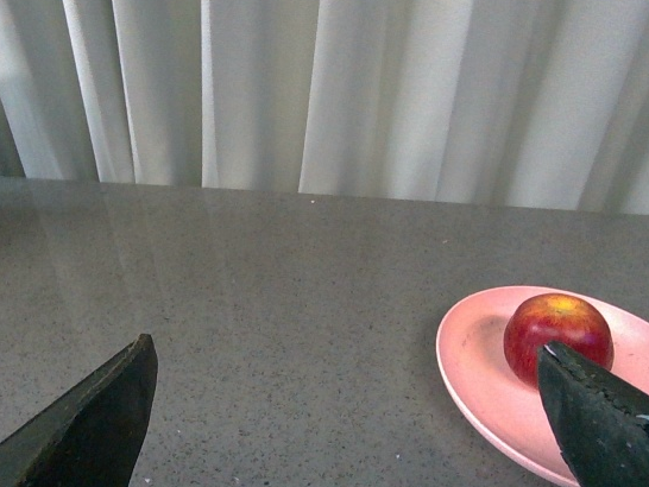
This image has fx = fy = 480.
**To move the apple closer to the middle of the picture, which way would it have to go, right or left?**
left

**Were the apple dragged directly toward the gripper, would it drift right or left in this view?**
left

